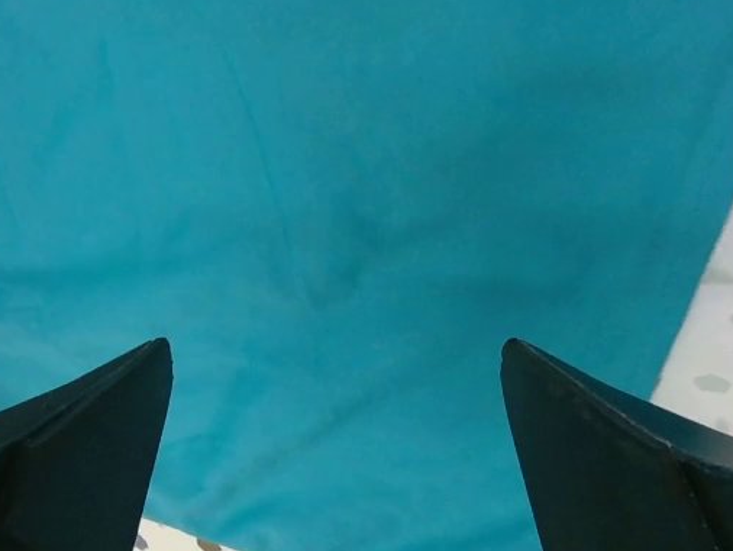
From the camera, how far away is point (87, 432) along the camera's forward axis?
96 mm

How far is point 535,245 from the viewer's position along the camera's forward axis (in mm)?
206

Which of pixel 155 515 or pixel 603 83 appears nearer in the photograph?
pixel 603 83

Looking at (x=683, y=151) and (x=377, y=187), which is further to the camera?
(x=377, y=187)

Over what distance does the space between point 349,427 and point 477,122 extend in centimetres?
13.9

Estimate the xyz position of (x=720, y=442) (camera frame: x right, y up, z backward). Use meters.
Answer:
(0.050, -0.024, -0.082)

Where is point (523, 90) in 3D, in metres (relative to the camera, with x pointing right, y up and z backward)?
(0.051, 0.060, -0.189)

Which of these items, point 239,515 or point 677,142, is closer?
point 677,142

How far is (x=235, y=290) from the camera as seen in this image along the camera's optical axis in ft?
0.80

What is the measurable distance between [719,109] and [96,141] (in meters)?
0.23

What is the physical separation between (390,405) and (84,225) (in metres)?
0.16

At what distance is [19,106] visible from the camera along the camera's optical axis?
236 millimetres

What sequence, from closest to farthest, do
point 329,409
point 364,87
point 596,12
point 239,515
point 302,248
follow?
point 596,12
point 364,87
point 302,248
point 329,409
point 239,515

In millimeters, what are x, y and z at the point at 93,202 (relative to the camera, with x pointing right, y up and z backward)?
(-120, 32, -244)

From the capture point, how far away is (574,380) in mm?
111

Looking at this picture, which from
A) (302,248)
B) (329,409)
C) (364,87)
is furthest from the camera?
(329,409)

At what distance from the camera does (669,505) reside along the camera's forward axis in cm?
7.5

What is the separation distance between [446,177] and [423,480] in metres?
0.13

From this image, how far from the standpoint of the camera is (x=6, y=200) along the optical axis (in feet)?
0.84

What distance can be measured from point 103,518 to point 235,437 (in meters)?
0.17

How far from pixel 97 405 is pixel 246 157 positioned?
139 mm

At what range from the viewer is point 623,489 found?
8.7 centimetres

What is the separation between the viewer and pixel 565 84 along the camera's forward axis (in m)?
0.18
